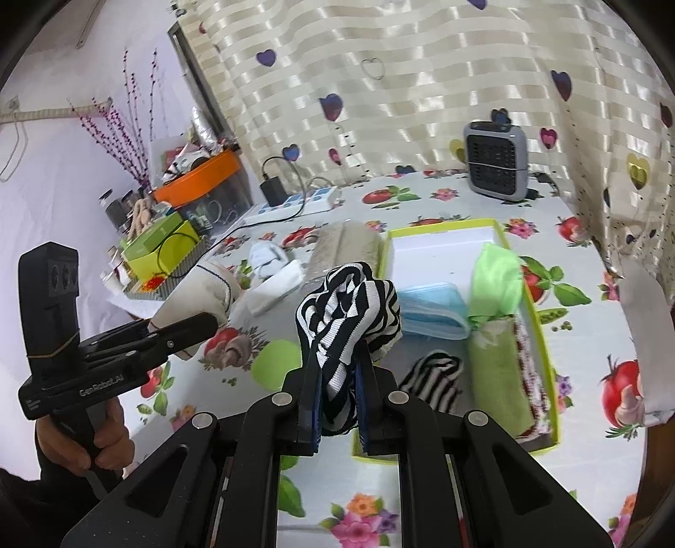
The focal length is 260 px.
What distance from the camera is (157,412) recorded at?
0.28m

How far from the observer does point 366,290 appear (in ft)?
0.36

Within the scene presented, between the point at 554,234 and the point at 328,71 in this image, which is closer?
the point at 554,234

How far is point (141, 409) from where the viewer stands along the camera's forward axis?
0.29 m

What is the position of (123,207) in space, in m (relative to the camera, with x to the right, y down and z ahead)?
(-0.980, -0.347, 0.859)

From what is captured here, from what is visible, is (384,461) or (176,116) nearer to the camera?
(384,461)

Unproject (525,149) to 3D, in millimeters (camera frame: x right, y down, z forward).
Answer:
(292, -206, 281)

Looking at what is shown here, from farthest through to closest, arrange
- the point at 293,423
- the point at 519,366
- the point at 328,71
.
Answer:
the point at 328,71 > the point at 519,366 > the point at 293,423

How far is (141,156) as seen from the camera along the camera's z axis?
27.76 inches

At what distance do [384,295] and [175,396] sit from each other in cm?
34.6

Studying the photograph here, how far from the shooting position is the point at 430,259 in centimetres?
32.0

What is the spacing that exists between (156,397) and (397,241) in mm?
435

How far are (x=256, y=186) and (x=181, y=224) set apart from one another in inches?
10.64

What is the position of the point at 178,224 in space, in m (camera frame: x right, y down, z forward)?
(-0.446, -0.164, 0.624)

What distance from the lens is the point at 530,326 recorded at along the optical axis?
18.1 centimetres

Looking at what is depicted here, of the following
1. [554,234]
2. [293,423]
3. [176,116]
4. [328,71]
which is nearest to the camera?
[293,423]

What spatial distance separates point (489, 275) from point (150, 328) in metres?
0.28

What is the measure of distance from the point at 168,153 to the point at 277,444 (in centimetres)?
86.7

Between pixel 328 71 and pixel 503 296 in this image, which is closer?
pixel 503 296

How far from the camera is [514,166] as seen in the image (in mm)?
305

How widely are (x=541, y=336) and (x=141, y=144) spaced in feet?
3.90

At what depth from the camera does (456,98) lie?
382 mm

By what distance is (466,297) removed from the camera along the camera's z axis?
0.841ft
